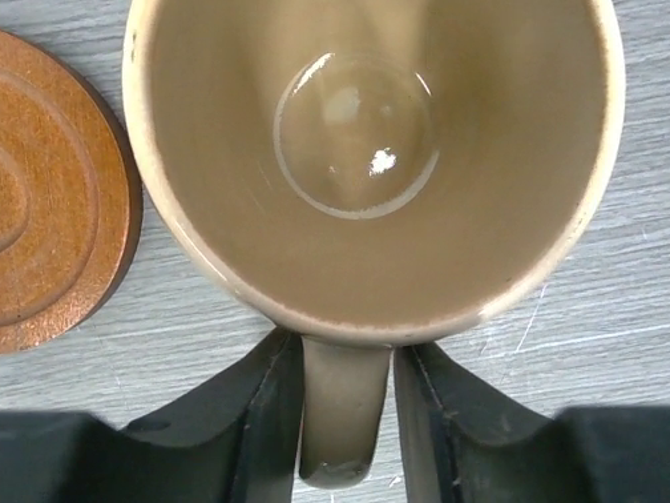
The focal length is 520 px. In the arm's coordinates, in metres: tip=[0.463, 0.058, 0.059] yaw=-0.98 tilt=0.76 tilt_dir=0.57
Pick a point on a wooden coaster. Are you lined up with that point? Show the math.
Wooden coaster: pixel (39, 186)
Going straight down, the gripper lands at: (348, 329)
Gap right in the picture ≈ -0.104 m
Gap up in the picture ≈ 0.041 m
Picture right, in the arm's axes = (cos(yaw), sin(yaw)) = (cos(-0.98), sin(-0.98)) = (0.557, -0.830)
Picture up, in the arm's axes = (-sin(yaw), cos(yaw)) = (0.830, 0.557)
Move = gap right × picture right + gap up × picture up = -0.104 × (0.557, -0.830) + 0.041 × (0.830, 0.557) = (-0.024, 0.109) m
Target = tip + move = (0.463, 0.058) + (-0.024, 0.109) = (0.439, 0.167) m
Length of the move = √((-0.024)² + 0.109²) = 0.112 m
Lined up (within 0.02 m)? 0.112 ≥ 0.02, so no
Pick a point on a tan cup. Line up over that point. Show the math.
Tan cup: pixel (376, 127)
Going straight down, the gripper lands at: (348, 329)
Gap right in the picture ≈ 0.009 m
Gap up in the picture ≈ 0.059 m
Picture right, in the arm's axes = (cos(yaw), sin(yaw)) = (cos(-0.98), sin(-0.98)) = (0.557, -0.830)
Picture up, in the arm's axes = (-sin(yaw), cos(yaw)) = (0.830, 0.557)
Move = gap right × picture right + gap up × picture up = 0.009 × (0.557, -0.830) + 0.059 × (0.830, 0.557) = (0.054, 0.025) m
Target = tip + move = (0.463, 0.058) + (0.054, 0.025) = (0.517, 0.083) m
Length of the move = √(0.054² + 0.025²) = 0.060 m
Lined up to begin with (within 0.02 m)? 0.060 ≥ 0.02, so no
